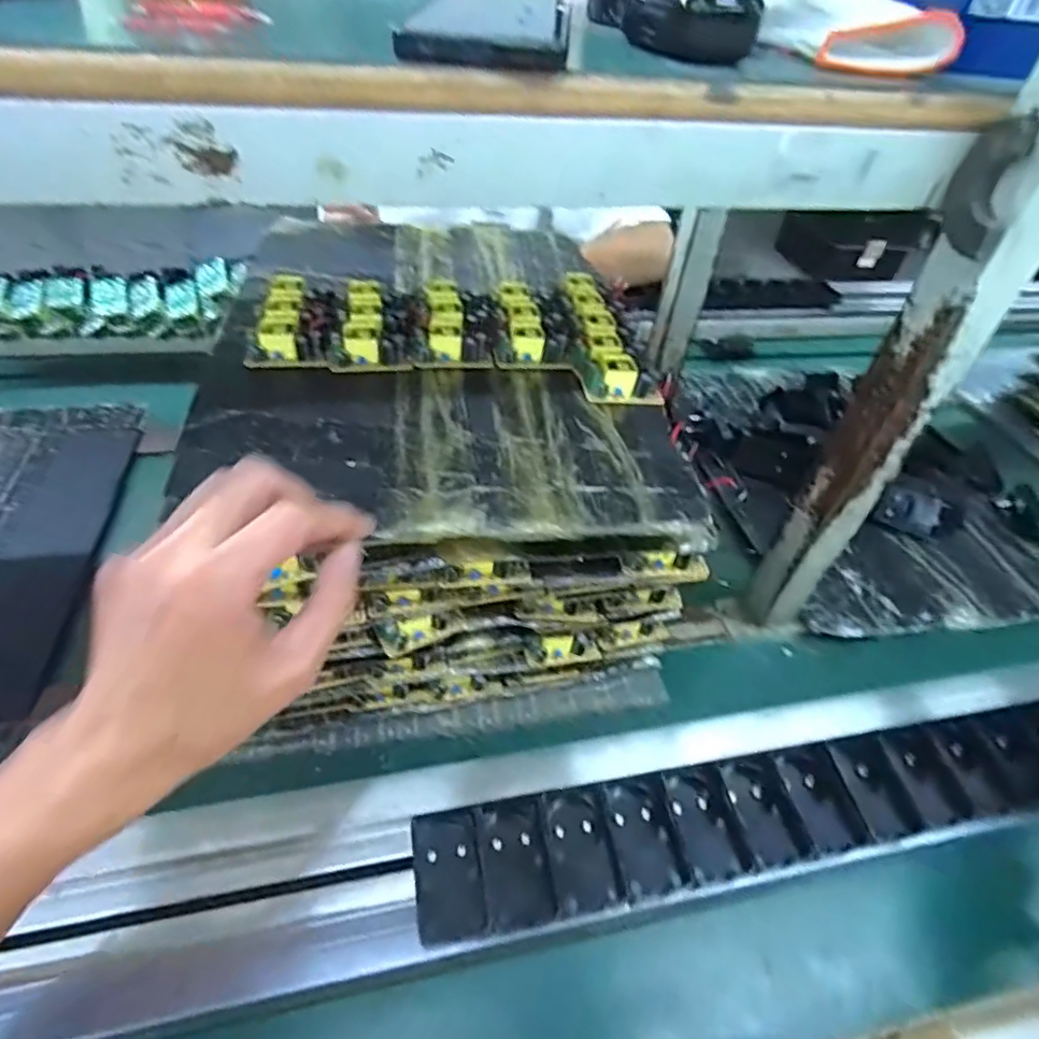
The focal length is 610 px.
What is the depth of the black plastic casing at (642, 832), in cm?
41.1
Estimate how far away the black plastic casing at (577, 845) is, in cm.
40.1
